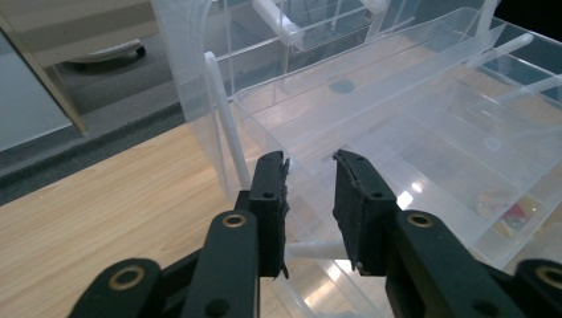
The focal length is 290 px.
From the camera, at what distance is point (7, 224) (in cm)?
34.9

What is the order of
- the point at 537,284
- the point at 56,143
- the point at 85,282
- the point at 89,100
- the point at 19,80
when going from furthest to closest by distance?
the point at 89,100 > the point at 56,143 > the point at 19,80 > the point at 85,282 > the point at 537,284

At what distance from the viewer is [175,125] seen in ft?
4.347

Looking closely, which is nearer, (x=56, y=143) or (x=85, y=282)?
(x=85, y=282)

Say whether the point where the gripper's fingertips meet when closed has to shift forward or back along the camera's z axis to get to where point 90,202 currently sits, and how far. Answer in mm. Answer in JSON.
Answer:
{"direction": "forward", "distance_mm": 256}

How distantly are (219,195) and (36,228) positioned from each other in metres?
0.221

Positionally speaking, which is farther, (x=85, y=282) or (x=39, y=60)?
(x=39, y=60)

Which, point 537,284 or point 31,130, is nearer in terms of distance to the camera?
point 537,284

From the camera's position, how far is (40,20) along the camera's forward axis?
1002 mm

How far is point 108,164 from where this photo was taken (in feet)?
1.347

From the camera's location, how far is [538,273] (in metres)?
0.059

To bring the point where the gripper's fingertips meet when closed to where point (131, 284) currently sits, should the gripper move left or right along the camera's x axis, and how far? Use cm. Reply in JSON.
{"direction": "left", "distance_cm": 3.9}

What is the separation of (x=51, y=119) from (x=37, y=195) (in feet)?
3.431

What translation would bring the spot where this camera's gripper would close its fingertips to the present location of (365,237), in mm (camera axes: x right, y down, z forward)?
(14, 15, -33)

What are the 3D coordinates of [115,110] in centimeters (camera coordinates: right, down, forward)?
(-80.7, -23.6, 139.4)

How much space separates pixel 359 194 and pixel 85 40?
1392 mm

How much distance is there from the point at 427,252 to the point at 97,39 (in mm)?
1418

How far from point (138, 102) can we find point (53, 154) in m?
0.428

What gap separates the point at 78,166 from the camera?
3.849ft

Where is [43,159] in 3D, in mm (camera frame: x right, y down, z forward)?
(-978, 2, 1169)

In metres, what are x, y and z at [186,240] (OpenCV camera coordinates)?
(-0.111, 0.095, 0.335)

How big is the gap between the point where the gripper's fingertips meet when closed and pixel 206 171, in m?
0.311

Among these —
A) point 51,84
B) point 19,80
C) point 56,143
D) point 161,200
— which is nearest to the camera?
point 161,200

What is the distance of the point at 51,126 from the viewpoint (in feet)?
3.927

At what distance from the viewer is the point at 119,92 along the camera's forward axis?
1.486 meters

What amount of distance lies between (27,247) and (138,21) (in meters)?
1.148

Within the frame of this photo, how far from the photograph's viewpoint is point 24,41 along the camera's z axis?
1.003 metres
